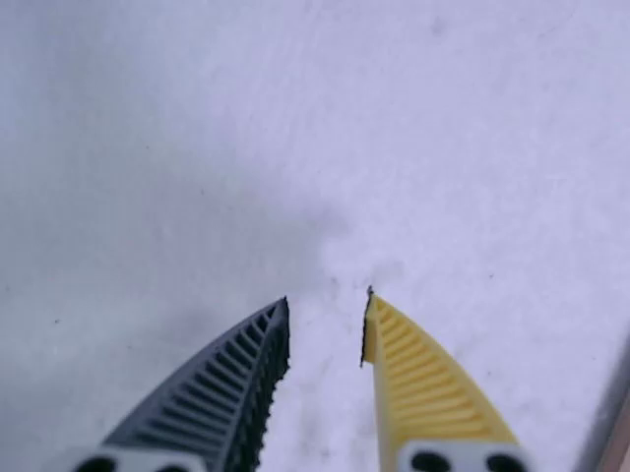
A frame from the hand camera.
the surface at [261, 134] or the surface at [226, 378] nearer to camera surface at [226, 378]
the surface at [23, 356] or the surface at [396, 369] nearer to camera surface at [396, 369]
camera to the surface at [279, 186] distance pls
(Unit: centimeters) 15.2
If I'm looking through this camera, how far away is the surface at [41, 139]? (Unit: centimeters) 15.0
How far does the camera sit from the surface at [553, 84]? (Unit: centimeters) 15.8
